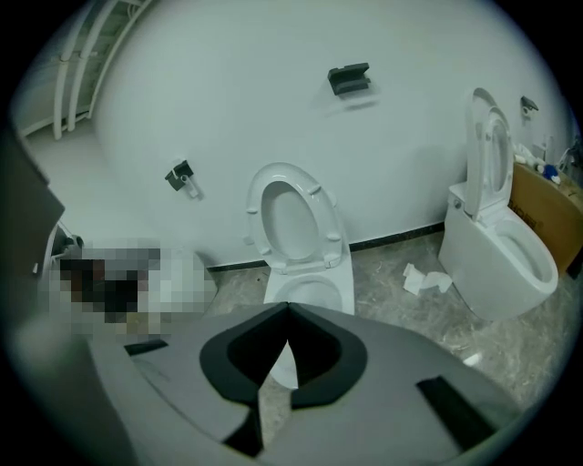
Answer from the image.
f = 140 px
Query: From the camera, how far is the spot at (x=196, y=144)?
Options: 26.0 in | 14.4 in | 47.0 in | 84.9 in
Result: 26.0 in
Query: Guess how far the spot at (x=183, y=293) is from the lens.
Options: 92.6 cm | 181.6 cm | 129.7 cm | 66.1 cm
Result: 92.6 cm
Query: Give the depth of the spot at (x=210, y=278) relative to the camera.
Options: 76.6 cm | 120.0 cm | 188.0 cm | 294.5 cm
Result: 120.0 cm
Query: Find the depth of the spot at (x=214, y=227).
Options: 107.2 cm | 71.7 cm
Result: 107.2 cm
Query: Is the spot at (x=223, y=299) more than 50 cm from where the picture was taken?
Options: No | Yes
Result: Yes
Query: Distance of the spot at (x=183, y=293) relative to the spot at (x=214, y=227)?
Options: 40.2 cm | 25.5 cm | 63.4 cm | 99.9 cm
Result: 63.4 cm
